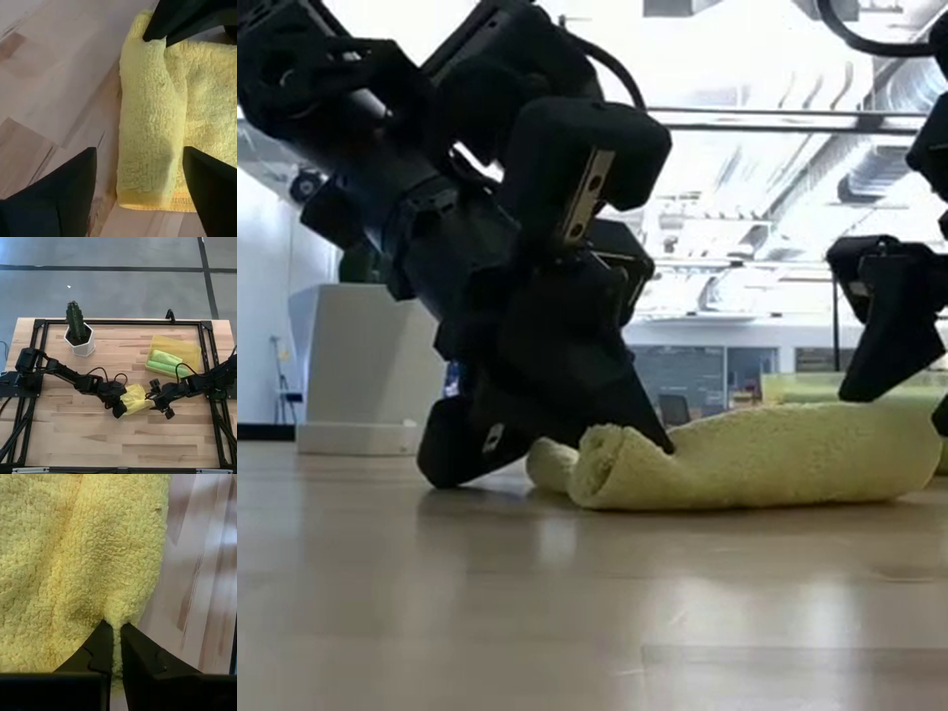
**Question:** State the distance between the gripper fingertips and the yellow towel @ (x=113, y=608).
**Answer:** 1.3 cm

